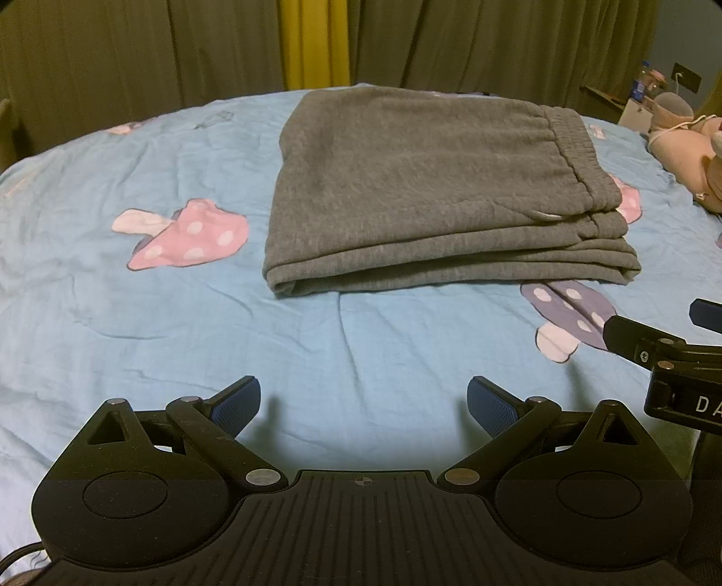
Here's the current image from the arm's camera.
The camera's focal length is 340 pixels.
Question: please estimate depth for point <178, 386>
I need it in centimetres.
Answer: 18.0 cm.

Question: i need the depth for point <219, 63>
I need it in centimetres.
Answer: 87.1 cm.

Question: Estimate the camera's range to point <209, 394>. I need it in centimetres.
Answer: 17.9 cm.

Question: Which is closer: point <331, 15>, point <432, 424>?
Answer: Point <432, 424>.

Question: farther from camera: point <92, 383> than point <129, 431>? Reply YES or NO.
Answer: YES.

